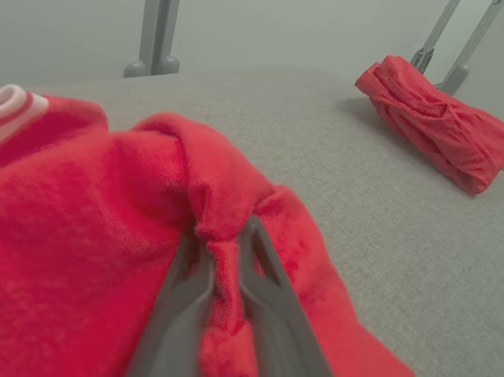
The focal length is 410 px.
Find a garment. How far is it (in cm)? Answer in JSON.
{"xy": [465, 141], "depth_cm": 33.8}
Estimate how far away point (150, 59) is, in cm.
70.3
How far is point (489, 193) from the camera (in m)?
0.37
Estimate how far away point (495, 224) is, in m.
0.33
